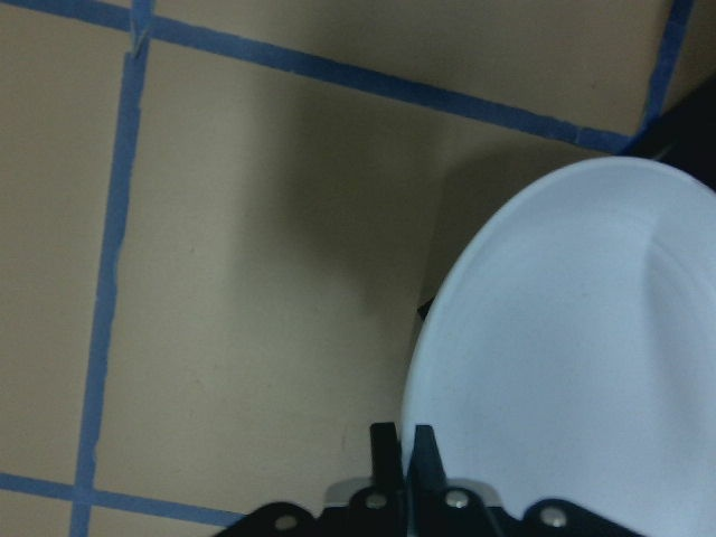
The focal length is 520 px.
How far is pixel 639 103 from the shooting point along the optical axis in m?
0.25

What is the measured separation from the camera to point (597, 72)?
0.797 feet

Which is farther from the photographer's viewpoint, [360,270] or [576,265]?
[360,270]

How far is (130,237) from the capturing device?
24.7 cm

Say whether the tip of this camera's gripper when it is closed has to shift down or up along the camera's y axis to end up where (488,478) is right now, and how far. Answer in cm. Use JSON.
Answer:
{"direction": "down", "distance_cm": 2.7}

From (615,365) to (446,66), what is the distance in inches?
6.09

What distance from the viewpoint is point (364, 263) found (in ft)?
0.84

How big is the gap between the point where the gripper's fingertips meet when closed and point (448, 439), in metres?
0.05

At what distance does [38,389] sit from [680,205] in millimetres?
308

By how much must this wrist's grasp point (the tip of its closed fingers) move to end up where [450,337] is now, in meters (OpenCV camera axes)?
(0.023, -0.031, 0.045)

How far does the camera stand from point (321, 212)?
24.9 cm

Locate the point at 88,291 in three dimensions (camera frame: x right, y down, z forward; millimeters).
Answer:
(-132, 10, 251)

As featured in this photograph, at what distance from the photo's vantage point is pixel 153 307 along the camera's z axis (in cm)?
25.4

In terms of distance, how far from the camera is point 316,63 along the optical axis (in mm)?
235

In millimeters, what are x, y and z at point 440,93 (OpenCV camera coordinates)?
(37, -82, 241)

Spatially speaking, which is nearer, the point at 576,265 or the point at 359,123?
the point at 576,265

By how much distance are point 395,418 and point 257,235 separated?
119mm

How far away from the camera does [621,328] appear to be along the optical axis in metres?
0.23

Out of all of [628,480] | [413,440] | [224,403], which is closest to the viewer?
[413,440]

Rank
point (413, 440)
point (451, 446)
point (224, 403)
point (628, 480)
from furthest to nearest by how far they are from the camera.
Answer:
point (224, 403) > point (628, 480) > point (451, 446) > point (413, 440)

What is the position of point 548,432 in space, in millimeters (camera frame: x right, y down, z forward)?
(80, 69, 222)

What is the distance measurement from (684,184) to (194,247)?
213 mm

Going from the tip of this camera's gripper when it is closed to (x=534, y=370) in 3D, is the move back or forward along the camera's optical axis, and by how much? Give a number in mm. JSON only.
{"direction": "forward", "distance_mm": 58}

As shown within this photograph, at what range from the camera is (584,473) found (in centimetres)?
22.6

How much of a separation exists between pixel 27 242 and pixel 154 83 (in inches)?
3.81

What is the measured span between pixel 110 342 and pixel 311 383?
0.333 ft

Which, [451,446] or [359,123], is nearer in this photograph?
[451,446]
